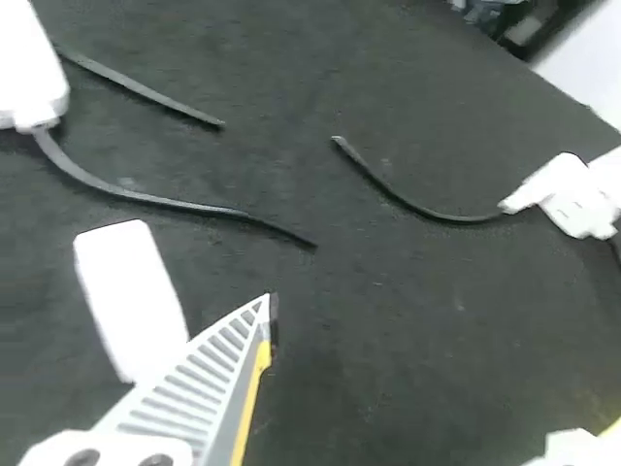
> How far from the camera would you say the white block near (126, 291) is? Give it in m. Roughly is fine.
0.14 meters
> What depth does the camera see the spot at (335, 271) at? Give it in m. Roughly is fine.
0.21 meters
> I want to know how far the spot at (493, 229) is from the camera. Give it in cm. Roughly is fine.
26 centimeters
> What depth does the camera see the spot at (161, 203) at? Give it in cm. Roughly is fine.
18 centimeters
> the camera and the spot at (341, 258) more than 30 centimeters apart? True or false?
False
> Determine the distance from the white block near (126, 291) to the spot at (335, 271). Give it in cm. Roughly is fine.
10 centimeters
